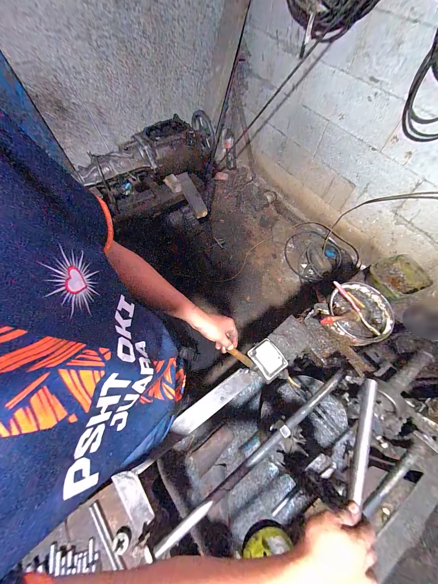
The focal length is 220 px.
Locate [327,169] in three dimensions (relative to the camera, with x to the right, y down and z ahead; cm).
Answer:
(68.3, -77.2, 141.6)

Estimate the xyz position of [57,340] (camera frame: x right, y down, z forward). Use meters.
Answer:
(-0.140, 0.043, 0.195)

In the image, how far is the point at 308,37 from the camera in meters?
1.061

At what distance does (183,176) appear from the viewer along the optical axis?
107.2 centimetres

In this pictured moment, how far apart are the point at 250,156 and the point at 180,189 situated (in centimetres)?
107.1

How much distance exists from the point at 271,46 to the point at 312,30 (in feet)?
1.333

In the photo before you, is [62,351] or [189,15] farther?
[189,15]

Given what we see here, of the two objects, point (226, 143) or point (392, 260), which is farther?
point (226, 143)

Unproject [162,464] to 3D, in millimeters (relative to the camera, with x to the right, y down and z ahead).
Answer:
(-209, 637, 829)

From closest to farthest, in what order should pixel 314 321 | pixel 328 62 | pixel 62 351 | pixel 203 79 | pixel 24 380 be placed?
pixel 24 380, pixel 62 351, pixel 314 321, pixel 328 62, pixel 203 79

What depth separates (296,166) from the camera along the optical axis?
5.197ft

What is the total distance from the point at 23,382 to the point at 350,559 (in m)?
0.446

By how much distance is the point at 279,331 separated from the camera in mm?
670

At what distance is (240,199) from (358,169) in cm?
87.8

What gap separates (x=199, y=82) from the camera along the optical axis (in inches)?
62.37

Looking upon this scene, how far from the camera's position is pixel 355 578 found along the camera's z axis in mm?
295

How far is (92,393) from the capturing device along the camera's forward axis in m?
0.239

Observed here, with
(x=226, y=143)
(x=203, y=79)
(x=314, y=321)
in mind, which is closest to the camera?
(x=314, y=321)

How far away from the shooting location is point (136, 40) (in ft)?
4.256

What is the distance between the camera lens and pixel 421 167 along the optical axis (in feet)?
3.328

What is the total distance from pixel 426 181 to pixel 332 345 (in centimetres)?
96.2

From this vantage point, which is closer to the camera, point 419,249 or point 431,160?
point 431,160

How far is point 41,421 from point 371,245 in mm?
1705
